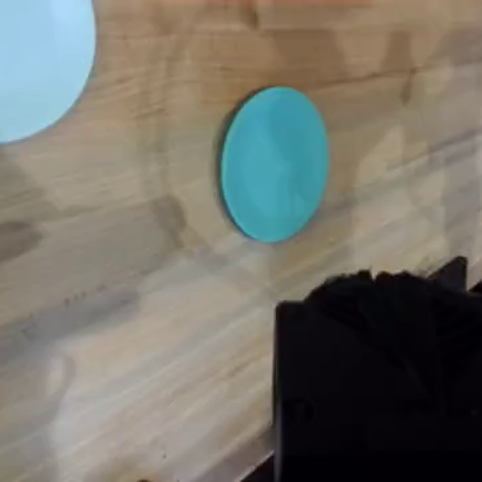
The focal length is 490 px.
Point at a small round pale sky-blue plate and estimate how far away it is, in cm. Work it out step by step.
Pixel: (275, 142)
Endpoints: (274, 87), (274, 241)
Span in pixels = 241 - 87 = 154 px
Real span ~ 11.5 cm
Distance from the camera = focal length * real span / span in pixels = 490 * 11.5 / 154 = 36.6 cm
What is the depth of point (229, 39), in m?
0.324
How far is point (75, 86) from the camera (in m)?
0.251
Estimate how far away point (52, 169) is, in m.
0.260
